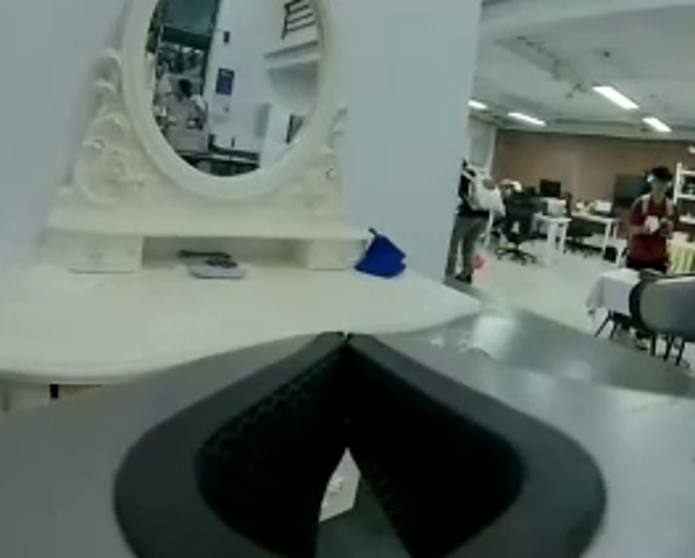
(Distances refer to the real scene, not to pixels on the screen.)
measured distance the spot at 593,130 to the spot at 111,217:
6.87 m
measured distance the spot at 496,167 to the spot at 519,48:
2.25 m
measured distance the spot at 617,3 to the spot at 604,125:
4.15 m
distance from camera to the spot at 519,48:
3.80 m
depth to the spot at 496,167:
5.85 m
the spot at 604,125 observed depth:
5.49 m
the spot at 111,217 z-depth:
0.73 m
camera-to-spot at 433,132 distance:
1.25 m
